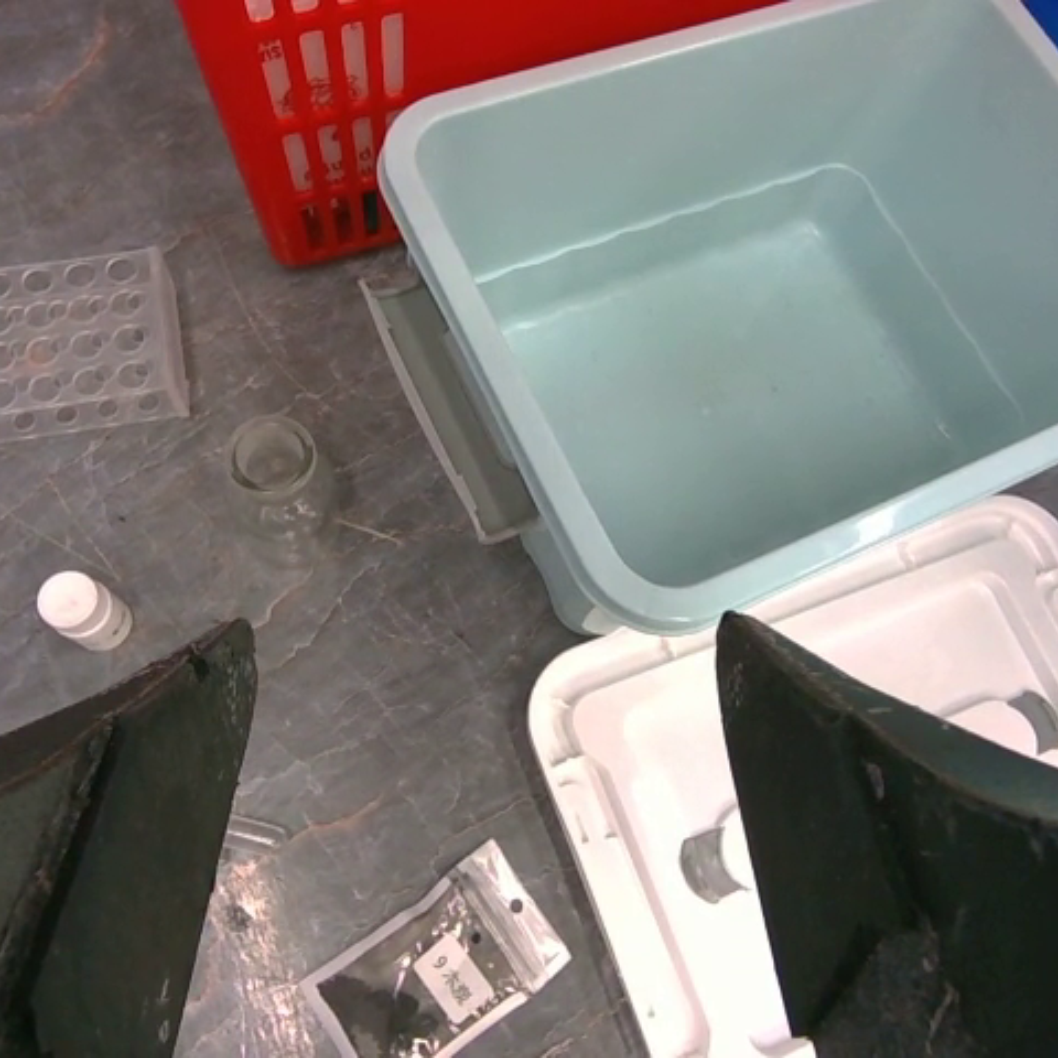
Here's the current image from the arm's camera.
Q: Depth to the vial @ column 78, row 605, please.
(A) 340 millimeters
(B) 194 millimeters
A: A
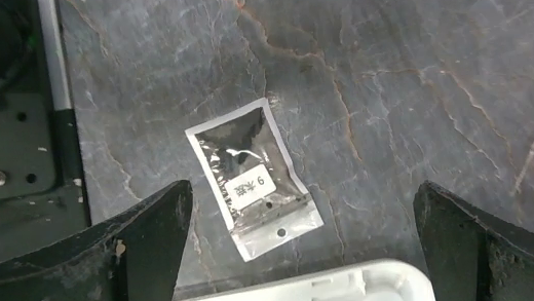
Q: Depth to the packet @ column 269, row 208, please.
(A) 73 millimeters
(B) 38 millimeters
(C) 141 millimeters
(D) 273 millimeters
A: D
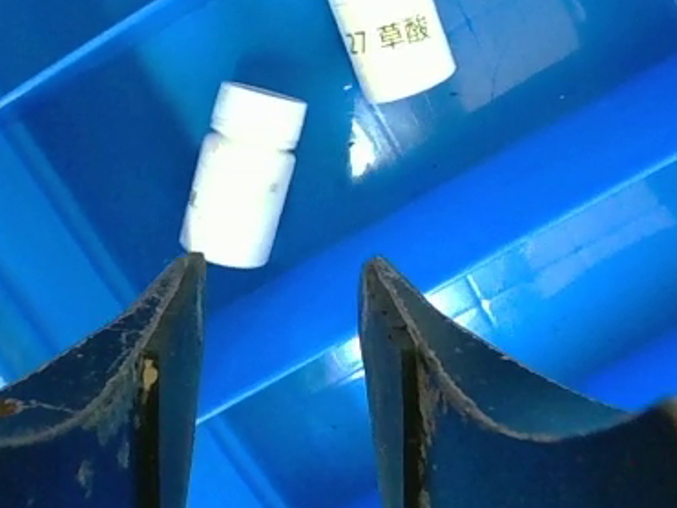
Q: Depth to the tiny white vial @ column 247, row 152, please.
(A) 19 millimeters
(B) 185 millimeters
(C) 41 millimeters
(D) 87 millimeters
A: B
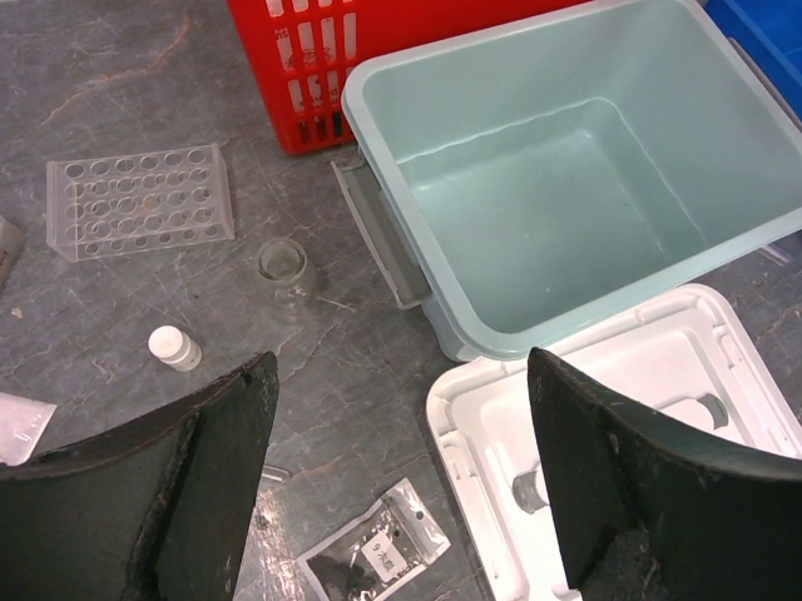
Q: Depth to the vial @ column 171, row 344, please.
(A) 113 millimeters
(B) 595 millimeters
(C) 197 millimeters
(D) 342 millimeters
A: D
